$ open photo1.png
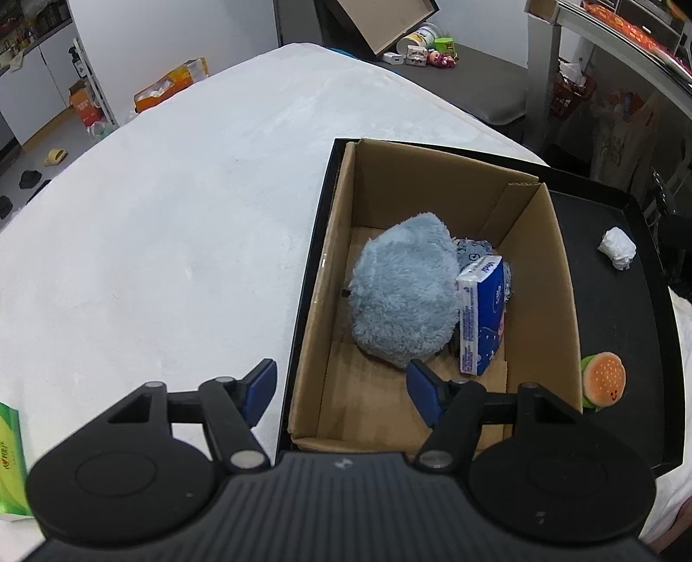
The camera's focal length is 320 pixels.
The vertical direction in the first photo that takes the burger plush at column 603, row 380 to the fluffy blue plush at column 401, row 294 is up.
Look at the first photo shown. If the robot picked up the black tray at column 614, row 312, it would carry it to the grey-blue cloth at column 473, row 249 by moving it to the left in the frame.
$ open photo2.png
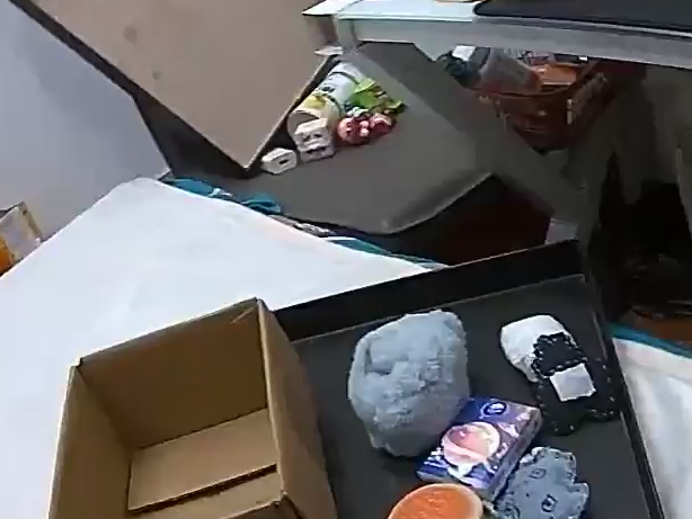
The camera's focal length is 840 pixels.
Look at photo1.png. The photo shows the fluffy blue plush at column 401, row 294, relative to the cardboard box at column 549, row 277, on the left.
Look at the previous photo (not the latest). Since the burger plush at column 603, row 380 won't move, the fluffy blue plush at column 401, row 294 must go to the right in the image to meet it.
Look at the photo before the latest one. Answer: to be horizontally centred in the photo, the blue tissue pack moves left.
